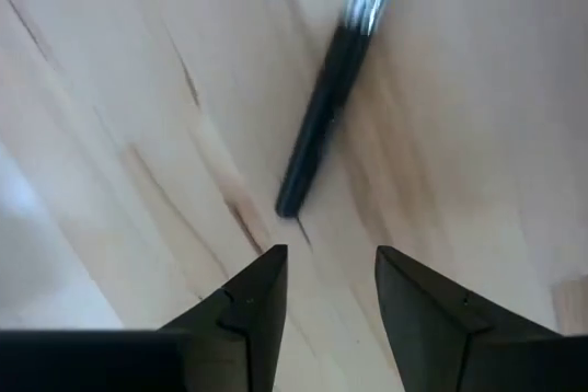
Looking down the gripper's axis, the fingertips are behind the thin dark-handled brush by 0.026 m.
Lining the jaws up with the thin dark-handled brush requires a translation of 0.004 m to the left and 0.038 m up.
